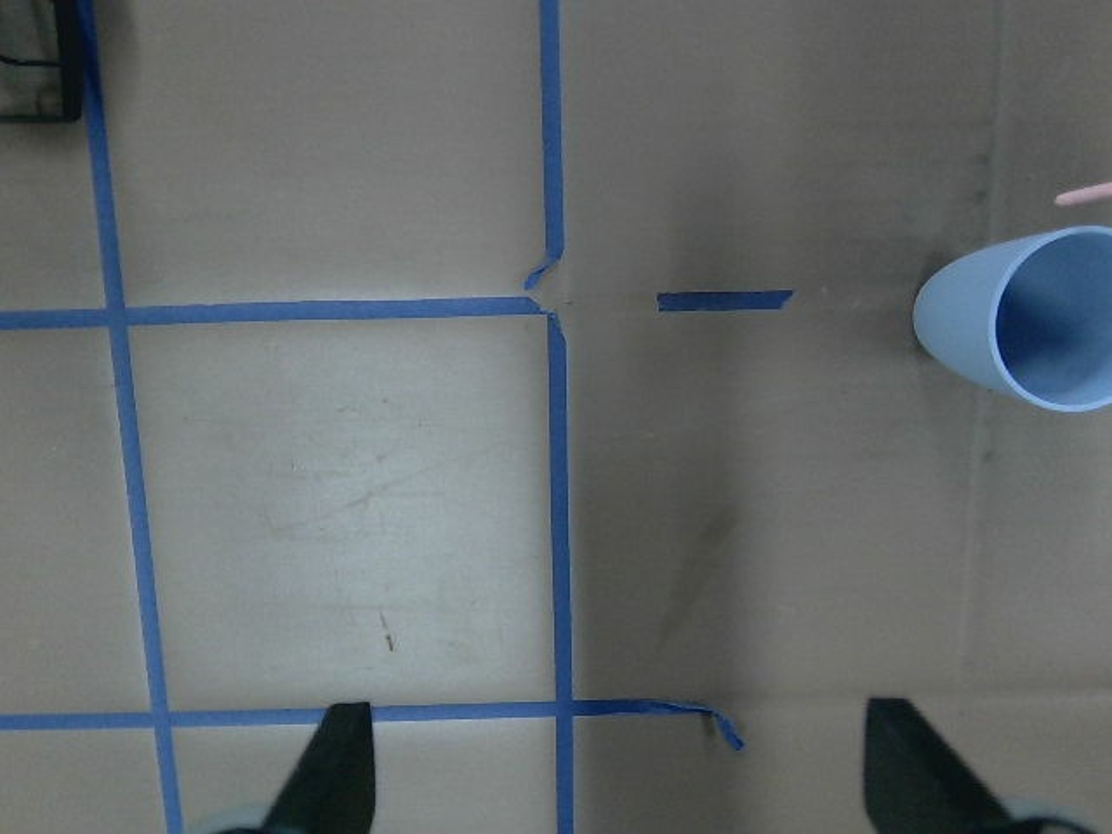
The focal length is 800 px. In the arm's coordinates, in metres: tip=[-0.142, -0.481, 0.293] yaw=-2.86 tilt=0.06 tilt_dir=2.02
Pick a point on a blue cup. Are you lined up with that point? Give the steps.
Blue cup: at (1013, 317)
Spot straight below the gripper: (577, 434)
Error right in the picture ≈ 0.239 m
Error up in the picture ≈ 0.063 m
Picture right, in the arm's axes = (cos(yaw), sin(yaw)) = (cos(-2.86), sin(-2.86)) = (-0.961, -0.278)
Picture up, in the arm's axes = (-sin(yaw), cos(yaw)) = (0.278, -0.961)
Move = error right · picture right + error up · picture up = 0.239 · (-0.961, -0.278) + 0.063 · (0.278, -0.961) = (-0.212, -0.127) m
Goal = tip + move = (-0.142, -0.481) + (-0.212, -0.127) = (-0.354, -0.608) m
Length of the move = √((-0.212)² + (-0.127)²) = 0.247 m
Lined up (within 0.02 m)? 0.247 ≥ 0.02, so no
